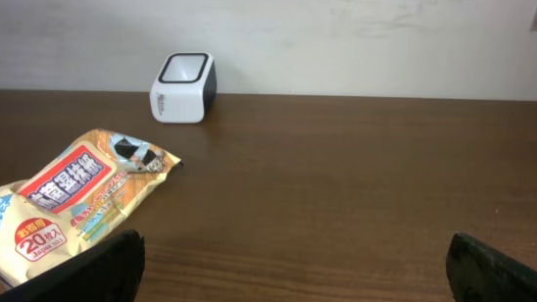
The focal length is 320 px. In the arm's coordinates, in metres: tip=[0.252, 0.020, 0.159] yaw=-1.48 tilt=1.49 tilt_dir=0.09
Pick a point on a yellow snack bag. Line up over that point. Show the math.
Yellow snack bag: pixel (54, 212)
Spot straight below the gripper: below the picture
Gap right in the picture ≈ -0.235 m
Gap up in the picture ≈ 0.159 m
Picture right, in the arm's axes = (cos(yaw), sin(yaw)) = (cos(-1.48), sin(-1.48)) = (0.091, -0.996)
Picture up, in the arm's axes = (-sin(yaw), cos(yaw)) = (0.996, 0.091)
Move = gap right × picture right + gap up × picture up = -0.235 × (0.091, -0.996) + 0.159 × (0.996, 0.091) = (0.137, 0.249) m
New position = tip + move = (0.252, 0.020) + (0.137, 0.249) = (0.389, 0.269) m
Length of the move = √(0.137² + 0.249²) = 0.284 m
Already lined up (within 0.02 m)? 0.284 ≥ 0.02, so no
